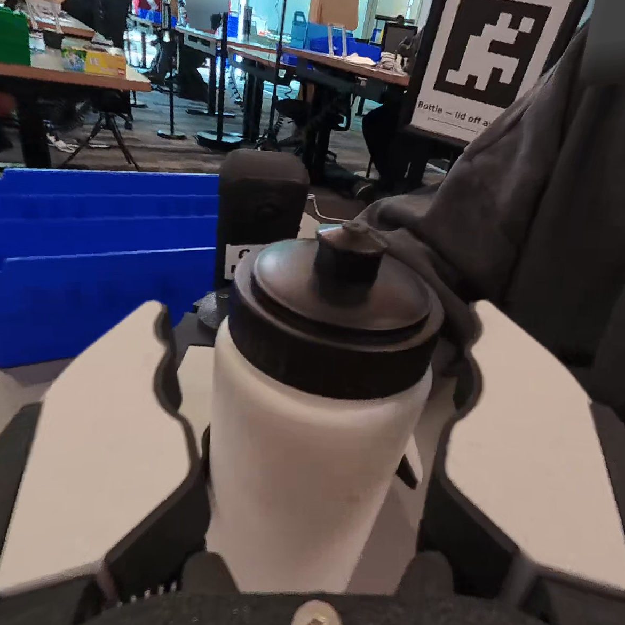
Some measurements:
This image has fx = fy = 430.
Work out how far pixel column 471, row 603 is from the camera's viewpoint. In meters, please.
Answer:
0.050 m
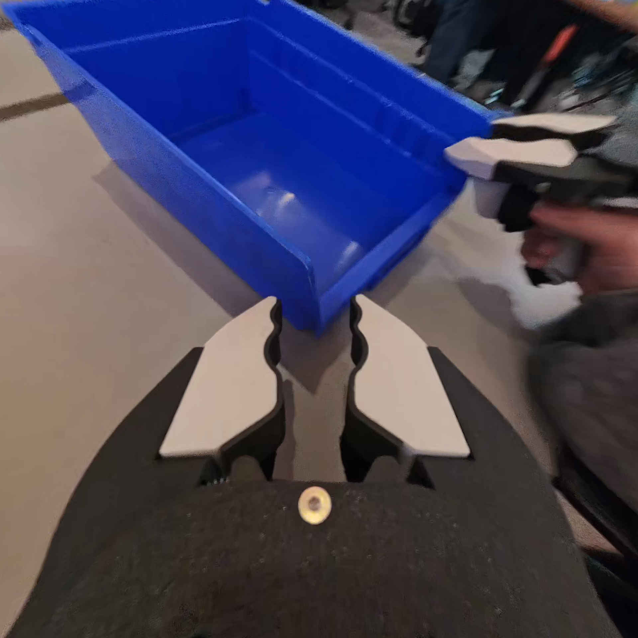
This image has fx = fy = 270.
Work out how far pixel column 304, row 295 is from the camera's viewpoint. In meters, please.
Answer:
0.147 m
